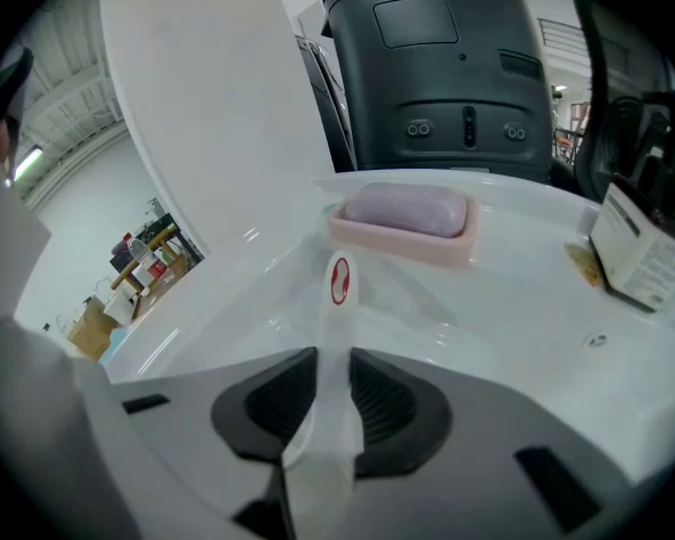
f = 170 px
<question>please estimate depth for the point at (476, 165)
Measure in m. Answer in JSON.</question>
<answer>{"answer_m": 0.290}</answer>
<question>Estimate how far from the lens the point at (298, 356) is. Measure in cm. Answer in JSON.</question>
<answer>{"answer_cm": 9.7}</answer>
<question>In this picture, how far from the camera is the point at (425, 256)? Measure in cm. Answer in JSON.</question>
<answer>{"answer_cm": 10.6}</answer>
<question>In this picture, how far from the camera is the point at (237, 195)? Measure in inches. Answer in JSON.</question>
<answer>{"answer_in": 6.8}</answer>
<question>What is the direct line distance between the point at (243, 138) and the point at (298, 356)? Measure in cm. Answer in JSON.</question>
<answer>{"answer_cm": 22.4}</answer>
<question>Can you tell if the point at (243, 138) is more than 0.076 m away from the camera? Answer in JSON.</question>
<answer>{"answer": true}</answer>
